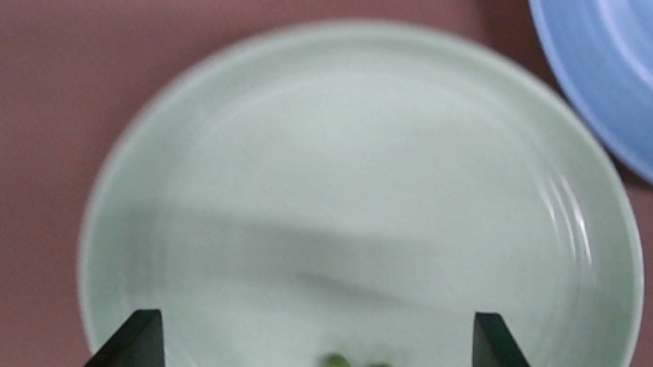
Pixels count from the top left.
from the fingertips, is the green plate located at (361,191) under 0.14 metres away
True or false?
true
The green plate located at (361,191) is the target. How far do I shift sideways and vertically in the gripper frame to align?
0.014 metres right, 0.040 metres up
